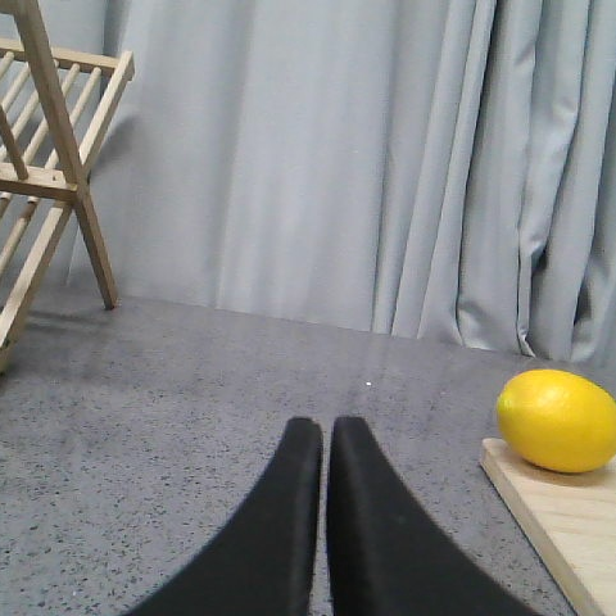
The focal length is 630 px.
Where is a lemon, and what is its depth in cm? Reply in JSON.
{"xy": [560, 420], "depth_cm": 39.1}
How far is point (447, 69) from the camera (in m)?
0.724
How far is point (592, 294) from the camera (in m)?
0.790
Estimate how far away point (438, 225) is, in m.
0.761
